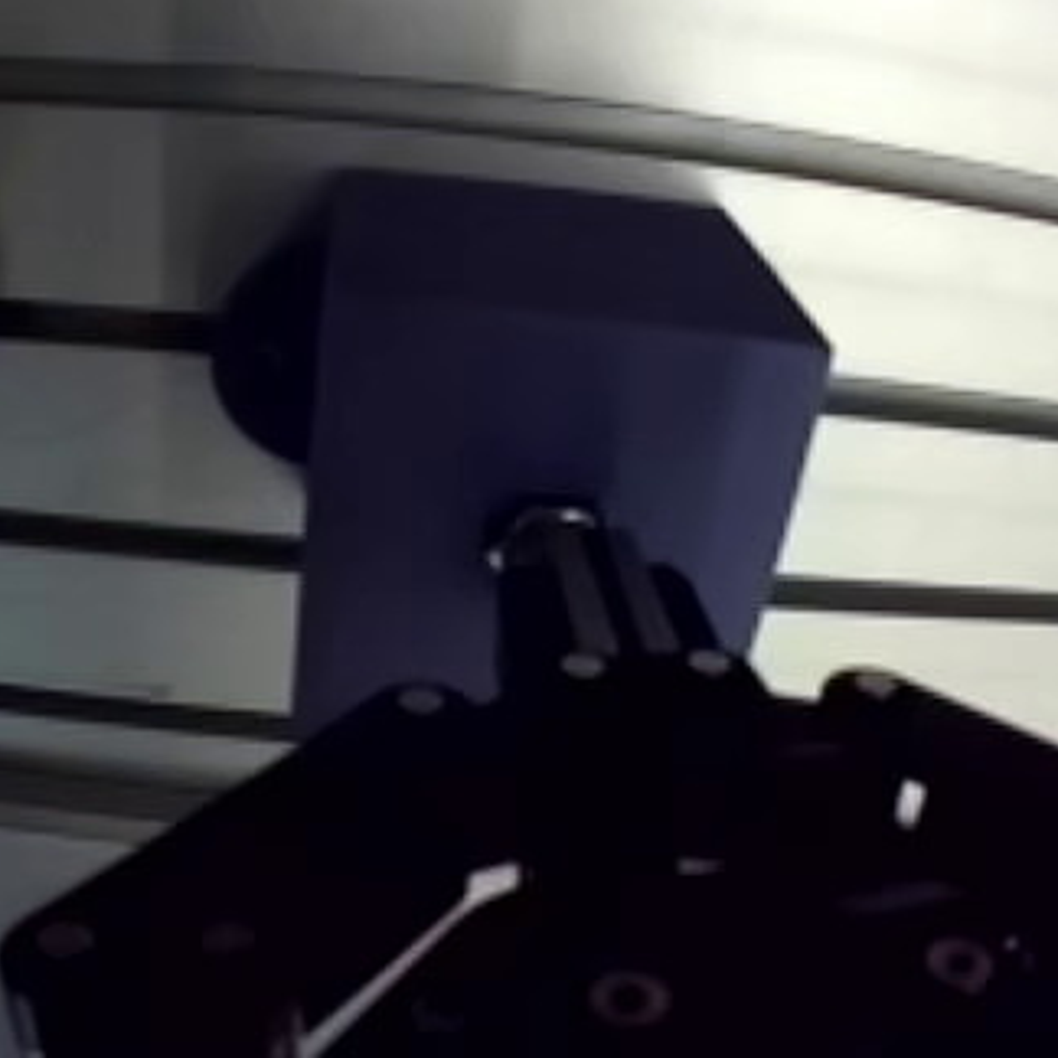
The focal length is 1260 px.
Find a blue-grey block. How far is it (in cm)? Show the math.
Location: (576, 351)
Opposite edges: (312, 448), (801, 468)
Size in the image = √((801 - 312)² + (468 - 448)²) = 489 px
Physical size ≈ 7.3 cm
Depth = focal length × physical size / size in the image = 1260 × 7.3 / 489 = 18.8 cm
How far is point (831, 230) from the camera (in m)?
0.235
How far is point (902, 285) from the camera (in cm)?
24.0
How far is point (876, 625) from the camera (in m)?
0.280
